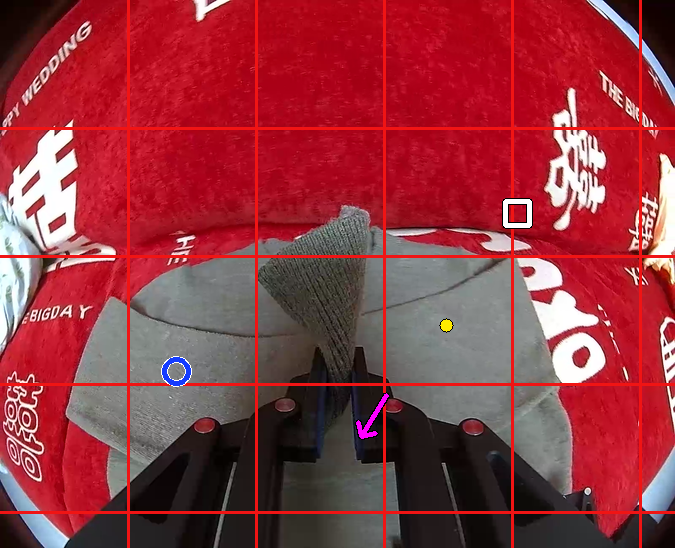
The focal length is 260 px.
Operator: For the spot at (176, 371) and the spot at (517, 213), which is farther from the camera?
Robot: The spot at (517, 213)
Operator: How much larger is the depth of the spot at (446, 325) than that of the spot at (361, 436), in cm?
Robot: Approximately 14.7 cm
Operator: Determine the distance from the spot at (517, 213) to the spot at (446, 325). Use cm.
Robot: Approximately 19.5 cm
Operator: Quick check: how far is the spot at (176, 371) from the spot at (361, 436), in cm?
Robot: Approximately 17.8 cm
